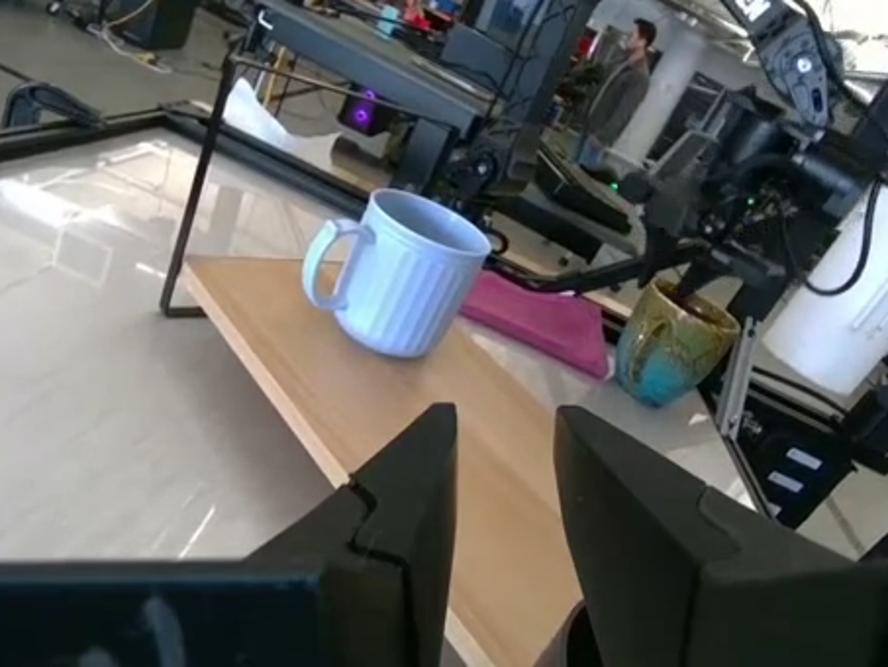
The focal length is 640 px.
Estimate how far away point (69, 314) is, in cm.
40.3
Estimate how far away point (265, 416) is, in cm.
40.3
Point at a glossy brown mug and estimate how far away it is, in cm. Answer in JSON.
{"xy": [677, 344], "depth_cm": 64.9}
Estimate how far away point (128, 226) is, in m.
0.526
